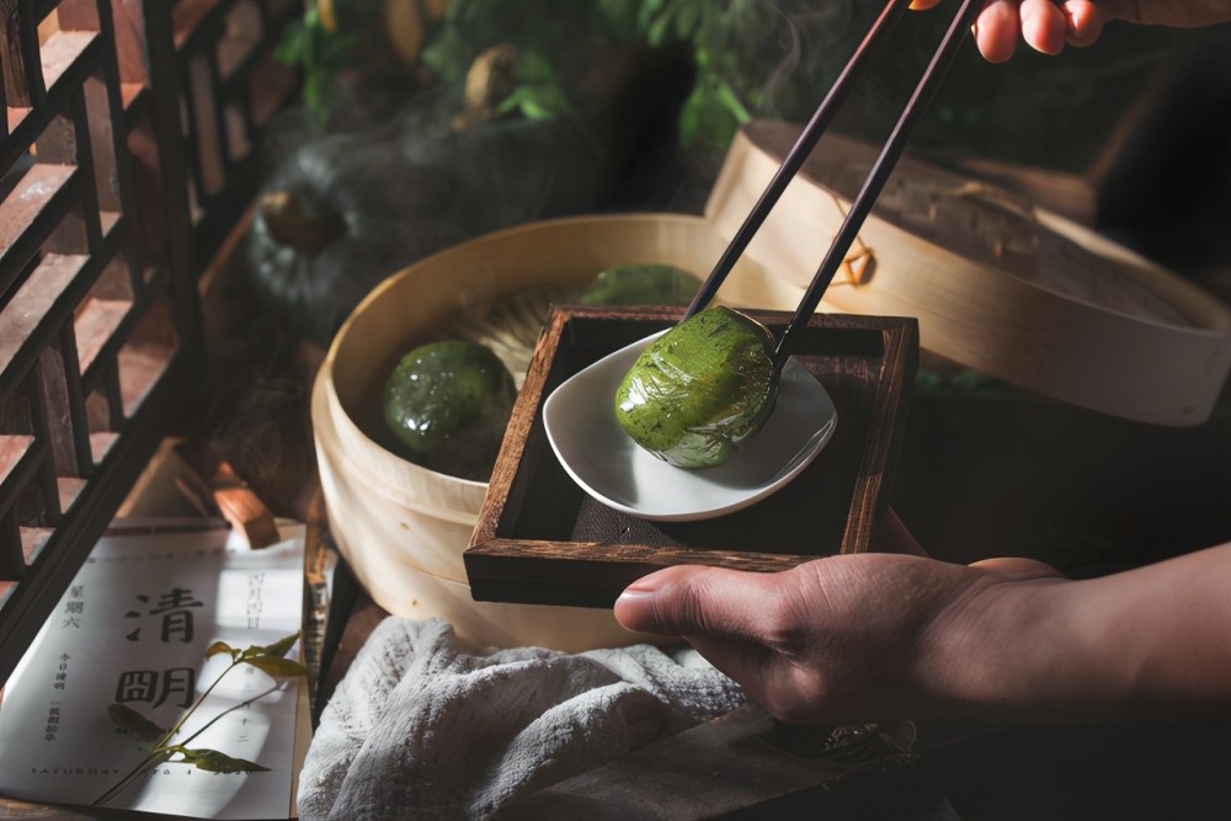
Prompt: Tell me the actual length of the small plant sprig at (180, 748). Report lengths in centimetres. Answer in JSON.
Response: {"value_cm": 9.8}

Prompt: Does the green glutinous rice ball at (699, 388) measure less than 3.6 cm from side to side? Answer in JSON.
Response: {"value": false}

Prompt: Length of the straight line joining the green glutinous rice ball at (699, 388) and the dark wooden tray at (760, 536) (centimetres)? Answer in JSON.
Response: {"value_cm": 5.2}

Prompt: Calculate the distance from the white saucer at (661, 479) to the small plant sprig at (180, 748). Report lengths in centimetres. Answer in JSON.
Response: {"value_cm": 20.7}

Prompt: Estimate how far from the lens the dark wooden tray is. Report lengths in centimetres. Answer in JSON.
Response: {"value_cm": 56.0}

